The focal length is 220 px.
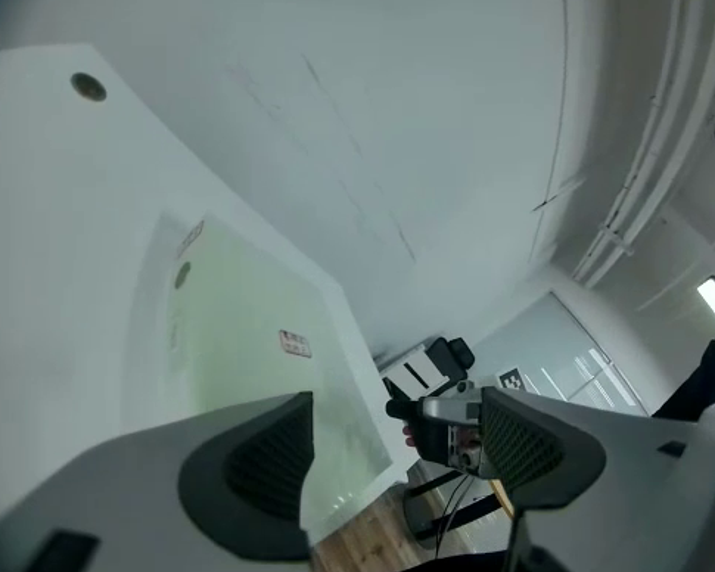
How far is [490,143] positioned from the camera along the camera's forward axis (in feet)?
2.459

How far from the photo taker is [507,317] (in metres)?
2.087

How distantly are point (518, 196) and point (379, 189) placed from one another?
918 millimetres

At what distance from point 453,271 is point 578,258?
6.347 feet

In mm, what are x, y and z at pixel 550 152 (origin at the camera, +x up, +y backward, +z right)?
(777, -850, 1065)

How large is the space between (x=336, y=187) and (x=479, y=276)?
4.513ft

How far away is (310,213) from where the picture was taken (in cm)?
79.0

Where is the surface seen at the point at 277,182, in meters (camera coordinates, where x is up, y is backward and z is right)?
(0.325, -0.667, -0.260)

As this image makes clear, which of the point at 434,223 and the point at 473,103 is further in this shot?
the point at 434,223

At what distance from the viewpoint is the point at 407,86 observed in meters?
0.533

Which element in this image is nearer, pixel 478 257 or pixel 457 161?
pixel 457 161

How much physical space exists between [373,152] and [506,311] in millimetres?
2274

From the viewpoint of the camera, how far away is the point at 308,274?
0.609 m

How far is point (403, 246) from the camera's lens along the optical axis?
107.6 centimetres

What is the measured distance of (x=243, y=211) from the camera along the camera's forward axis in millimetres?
481

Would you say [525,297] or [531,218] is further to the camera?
[525,297]

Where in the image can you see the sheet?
(241, 333)

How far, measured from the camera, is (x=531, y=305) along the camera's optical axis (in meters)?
1.982
